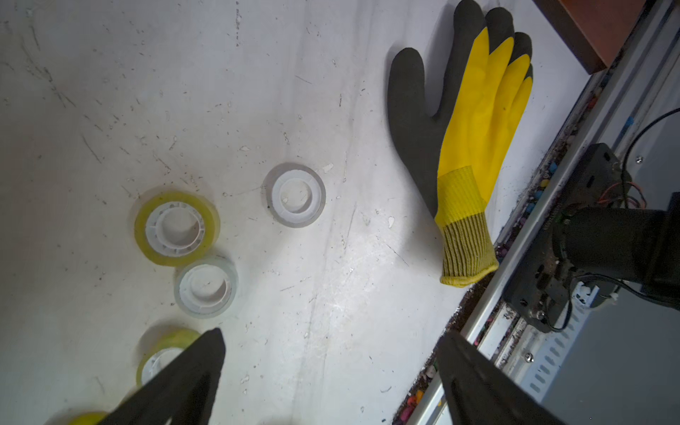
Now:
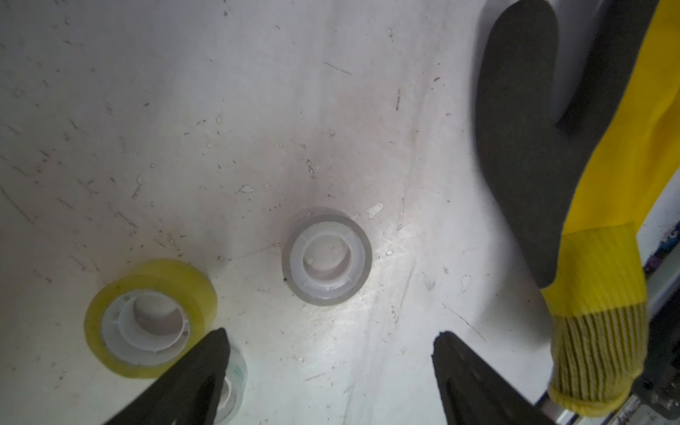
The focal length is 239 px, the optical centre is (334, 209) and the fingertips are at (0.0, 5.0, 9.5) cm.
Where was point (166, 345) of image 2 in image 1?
[185, 246]
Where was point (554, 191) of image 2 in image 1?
[430, 152]
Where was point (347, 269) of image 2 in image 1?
[310, 205]
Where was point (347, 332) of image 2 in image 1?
[310, 253]
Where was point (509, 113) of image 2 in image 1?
[403, 108]
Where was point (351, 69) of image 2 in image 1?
[311, 80]
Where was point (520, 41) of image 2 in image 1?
[404, 69]
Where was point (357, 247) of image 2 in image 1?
[316, 189]
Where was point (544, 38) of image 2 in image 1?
[415, 68]
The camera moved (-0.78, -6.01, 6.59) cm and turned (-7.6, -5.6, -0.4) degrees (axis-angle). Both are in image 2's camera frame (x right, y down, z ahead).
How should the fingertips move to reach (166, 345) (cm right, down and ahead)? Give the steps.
Match in image 1: (185, 246)
Lens distortion: small
Without the rotation = (185, 246) rotated by (7.6, 5.6, 0.4) degrees = (217, 212)
Shift in y = 212 − 345 = -133 px
Pixels from centre = 212 − 209 = 3 px
Depth = (focal length × move down − pixels from centre × move ahead) / shift = (239 × (-6.01) − 3 × 6.59) / (-133) = (-1436.39 − 19.77) / (-133) = -1456.16 / (-133) = 10.9 cm
Right of the camera ≈ -7.6 cm
Down from the camera ≈ 5.8 cm
Offset = (right, down, depth) − fingertips = (-7.6, 5.8, 10.9) − (0.0, 5.0, 9.5) = (-7.6, 0.8, 1.4) cm
Between the fingers? no
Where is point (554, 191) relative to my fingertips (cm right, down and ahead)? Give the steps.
Match in image 1: (430, 152)
Lens distortion: small
Without the rotation = (430, 152) rotated by (7.6, 5.6, 0.4) degrees = (464, 114)
Shift in x = 464 − 554 = -90 px
Pixels from centre = 464 − 334 = 130 px
Depth = (focal length × move right − pixels from centre × move ahead) / shift = (239 × (-0.78) − 130 × 6.59) / (-90) = (-186.42 − 856.7) / (-90) = -1043.12 / (-90) = 11.6 cm
Right of the camera = (x − centre x) × depth / focal length = (554 − 334) × 11.6 / 239 = 10.7 cm
Down from the camera = (y − centre y) × depth / focal length = (191 − 209) × 11.6 / 239 = -0.9 cm
Offset = (right, down, depth) − fingertips = (10.7, -0.9, 11.6) − (0.0, 5.0, 9.5) = (10.7, -5.9, 2.1) cm
Between the fingers? no
